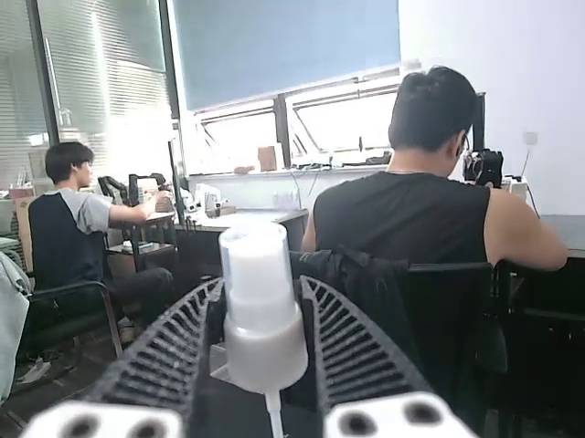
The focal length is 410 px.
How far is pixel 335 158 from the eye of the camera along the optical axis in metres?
2.572

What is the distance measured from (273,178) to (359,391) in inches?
104.33

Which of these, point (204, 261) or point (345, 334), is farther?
point (204, 261)

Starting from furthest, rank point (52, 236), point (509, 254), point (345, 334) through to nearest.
point (52, 236)
point (509, 254)
point (345, 334)

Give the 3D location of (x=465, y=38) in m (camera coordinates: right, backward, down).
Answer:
(0.880, -2.046, -0.862)

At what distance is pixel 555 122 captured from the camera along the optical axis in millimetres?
1863

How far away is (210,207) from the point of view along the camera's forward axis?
2.570 m

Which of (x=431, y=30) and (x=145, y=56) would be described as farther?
(x=145, y=56)

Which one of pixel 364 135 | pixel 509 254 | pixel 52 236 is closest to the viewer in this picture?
pixel 509 254

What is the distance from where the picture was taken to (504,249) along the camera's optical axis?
0.785m

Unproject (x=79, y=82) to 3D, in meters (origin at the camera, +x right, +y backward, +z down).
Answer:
(-1.405, -2.813, -0.888)

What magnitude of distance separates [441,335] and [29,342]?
1.594 metres

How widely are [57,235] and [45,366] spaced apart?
69.5 cm

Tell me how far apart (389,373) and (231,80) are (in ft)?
10.002

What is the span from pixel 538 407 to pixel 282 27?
94.19 inches

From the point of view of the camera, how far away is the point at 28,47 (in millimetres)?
2616

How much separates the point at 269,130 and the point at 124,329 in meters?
1.522

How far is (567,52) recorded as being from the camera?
181.1 cm

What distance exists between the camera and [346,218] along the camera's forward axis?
0.850 meters

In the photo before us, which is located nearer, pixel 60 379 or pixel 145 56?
pixel 60 379

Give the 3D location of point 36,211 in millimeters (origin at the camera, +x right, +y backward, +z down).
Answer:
(-1072, -1778, -11)

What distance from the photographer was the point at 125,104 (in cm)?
303.1

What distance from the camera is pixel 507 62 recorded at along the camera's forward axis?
1956 millimetres
